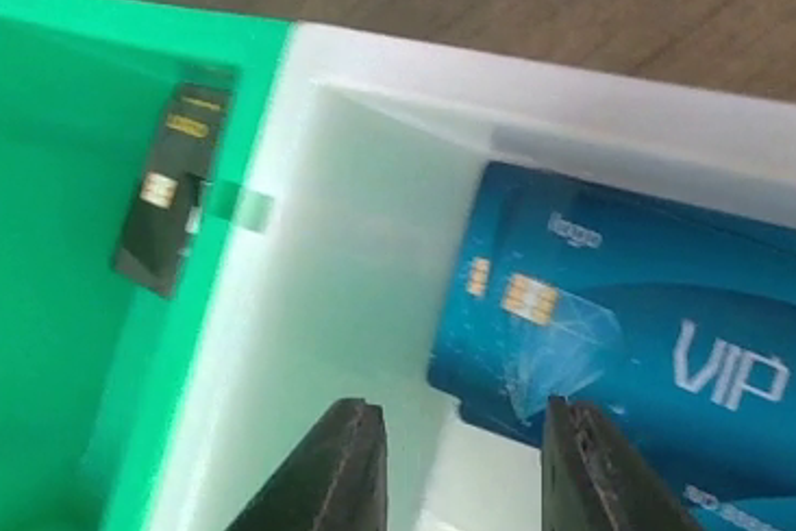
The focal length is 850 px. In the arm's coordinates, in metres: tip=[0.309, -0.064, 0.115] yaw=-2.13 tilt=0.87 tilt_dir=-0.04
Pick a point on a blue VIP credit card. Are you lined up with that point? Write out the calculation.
Blue VIP credit card: at (762, 355)
Spot straight below the gripper: (681, 426)
Gap right in the image ≈ 0.016 m
Gap up in the image ≈ 0.014 m
Image right, in the arm's axes = (cos(yaw), sin(yaw)) = (cos(-2.13), sin(-2.13)) = (-0.531, -0.848)
Image up, in the arm's axes = (-sin(yaw), cos(yaw)) = (0.848, -0.531)
Move = gap right × image right + gap up × image up = 0.016 × (-0.531, -0.848) + 0.014 × (0.848, -0.531) = (0.003, -0.021) m
Target = tip + move = (0.309, -0.064) + (0.003, -0.021) = (0.312, -0.085) m
Length of the move = √(0.003² + (-0.021)²) = 0.021 m
Lined up (within 0.02 m)? 0.021 ≥ 0.02, so no
